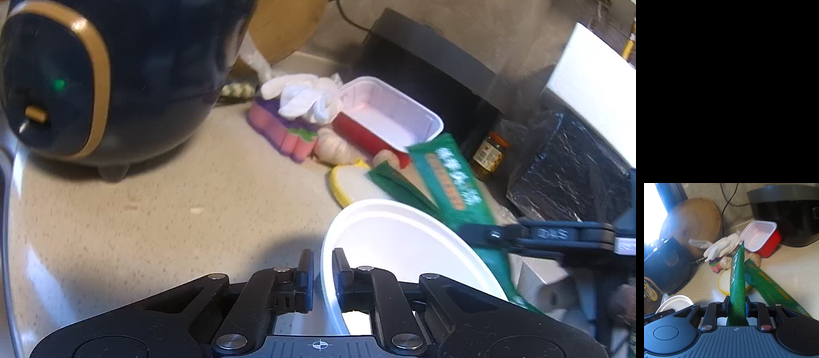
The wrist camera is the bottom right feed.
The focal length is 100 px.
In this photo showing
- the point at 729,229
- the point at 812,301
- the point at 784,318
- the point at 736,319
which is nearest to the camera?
the point at 784,318

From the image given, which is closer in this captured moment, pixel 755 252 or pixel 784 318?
pixel 784 318

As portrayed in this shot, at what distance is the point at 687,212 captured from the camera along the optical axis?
0.387m

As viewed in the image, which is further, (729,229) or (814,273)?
(729,229)

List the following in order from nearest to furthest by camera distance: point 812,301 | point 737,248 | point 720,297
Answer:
point 812,301 → point 720,297 → point 737,248

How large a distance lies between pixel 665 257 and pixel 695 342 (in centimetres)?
31.6

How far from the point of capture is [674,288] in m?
0.338

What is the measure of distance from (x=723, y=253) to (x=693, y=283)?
0.162m

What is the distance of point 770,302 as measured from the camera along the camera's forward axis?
0.176 meters

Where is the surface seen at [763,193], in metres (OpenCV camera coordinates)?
(0.100, -0.252, 0.238)

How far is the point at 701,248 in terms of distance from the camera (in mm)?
419

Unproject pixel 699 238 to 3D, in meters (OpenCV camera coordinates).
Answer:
(-0.146, -0.145, 0.428)

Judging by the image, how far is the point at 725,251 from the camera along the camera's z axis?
1.152 feet

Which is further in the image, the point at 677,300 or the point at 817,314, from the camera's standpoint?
the point at 677,300

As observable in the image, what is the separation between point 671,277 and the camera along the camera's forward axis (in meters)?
0.310

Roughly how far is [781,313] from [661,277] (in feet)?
1.172

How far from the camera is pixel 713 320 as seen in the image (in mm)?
63

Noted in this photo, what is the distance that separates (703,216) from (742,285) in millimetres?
398

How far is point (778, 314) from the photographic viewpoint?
0.225 ft

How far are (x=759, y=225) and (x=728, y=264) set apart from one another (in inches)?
7.84

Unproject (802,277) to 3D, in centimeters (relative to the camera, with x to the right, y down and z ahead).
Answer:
(17.4, 1.7, 20.1)

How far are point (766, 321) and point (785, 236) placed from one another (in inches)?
12.50

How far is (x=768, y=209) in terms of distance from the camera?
0.275 m
